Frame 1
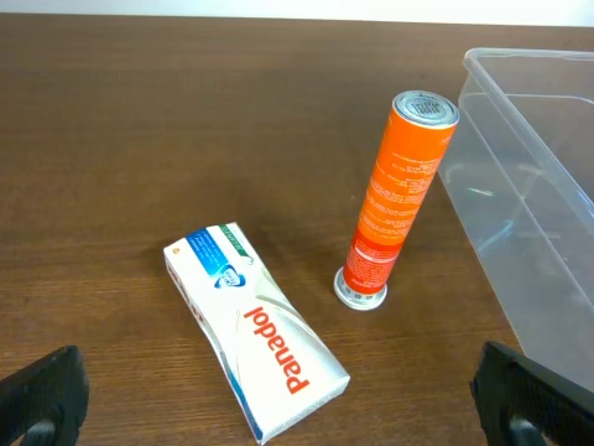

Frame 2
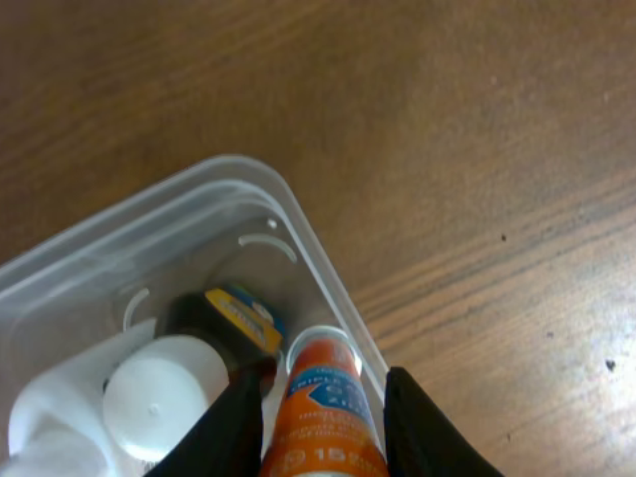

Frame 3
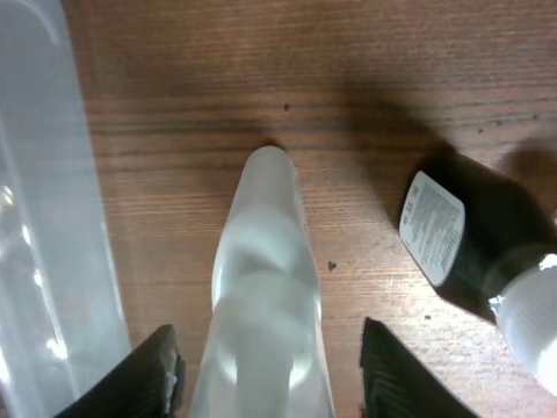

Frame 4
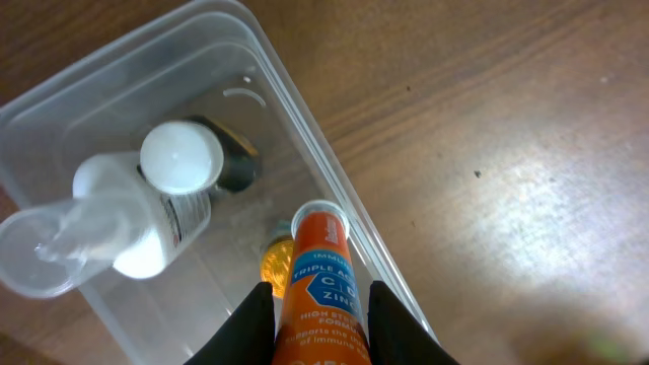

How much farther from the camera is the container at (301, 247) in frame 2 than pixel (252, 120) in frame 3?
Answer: 1.7 inches
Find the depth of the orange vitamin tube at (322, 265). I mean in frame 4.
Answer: approximately 4.4 inches
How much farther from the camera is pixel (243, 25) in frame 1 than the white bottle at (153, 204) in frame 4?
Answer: 15.3 inches
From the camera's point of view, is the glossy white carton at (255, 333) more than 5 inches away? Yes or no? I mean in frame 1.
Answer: yes
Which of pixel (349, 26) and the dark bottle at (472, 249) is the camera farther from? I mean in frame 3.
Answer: pixel (349, 26)
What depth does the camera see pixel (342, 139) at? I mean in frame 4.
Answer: approximately 10.0 inches
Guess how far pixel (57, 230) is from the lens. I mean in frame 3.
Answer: approximately 8.1 inches
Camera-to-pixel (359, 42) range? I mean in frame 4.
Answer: approximately 9.7 inches
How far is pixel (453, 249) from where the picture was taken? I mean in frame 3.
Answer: approximately 5.4 inches
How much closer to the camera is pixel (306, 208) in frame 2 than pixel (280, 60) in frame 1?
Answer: 9.9 inches
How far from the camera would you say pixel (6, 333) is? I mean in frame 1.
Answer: approximately 8.8 inches
